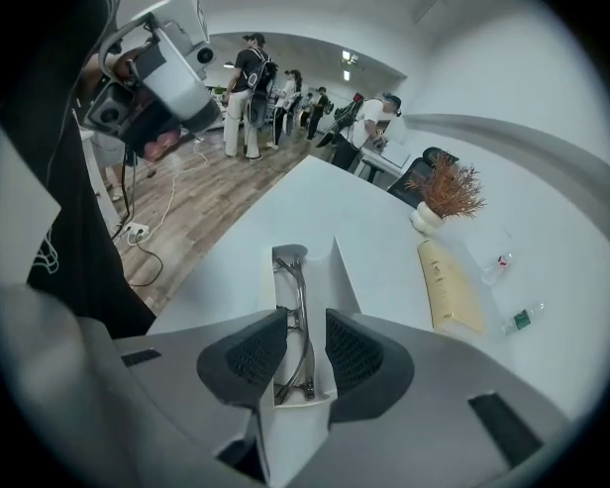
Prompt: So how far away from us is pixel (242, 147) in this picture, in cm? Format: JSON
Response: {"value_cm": 216}

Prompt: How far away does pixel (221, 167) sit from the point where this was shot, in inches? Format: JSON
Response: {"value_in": 64}

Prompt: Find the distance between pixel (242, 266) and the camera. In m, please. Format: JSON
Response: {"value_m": 0.17}

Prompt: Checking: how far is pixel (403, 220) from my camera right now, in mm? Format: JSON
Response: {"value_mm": 439}

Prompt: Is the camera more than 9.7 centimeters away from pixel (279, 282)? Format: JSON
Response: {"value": true}

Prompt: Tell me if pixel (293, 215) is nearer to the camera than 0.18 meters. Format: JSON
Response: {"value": false}

